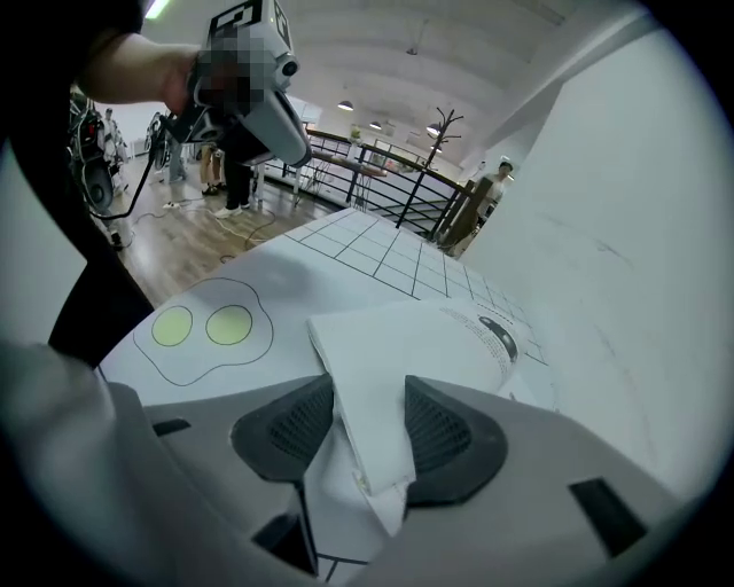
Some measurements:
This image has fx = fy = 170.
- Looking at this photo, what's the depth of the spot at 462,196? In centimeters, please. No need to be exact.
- Looks like 203 cm.
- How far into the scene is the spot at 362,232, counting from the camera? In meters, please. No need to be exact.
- The spot at 362,232 sits about 0.38 m away.
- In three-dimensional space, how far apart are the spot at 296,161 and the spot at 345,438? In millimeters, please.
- 242 mm or so.
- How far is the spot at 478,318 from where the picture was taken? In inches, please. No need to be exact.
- Around 8 in.
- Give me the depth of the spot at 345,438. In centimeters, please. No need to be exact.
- Depth: 11 cm.
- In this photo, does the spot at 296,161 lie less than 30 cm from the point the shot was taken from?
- yes
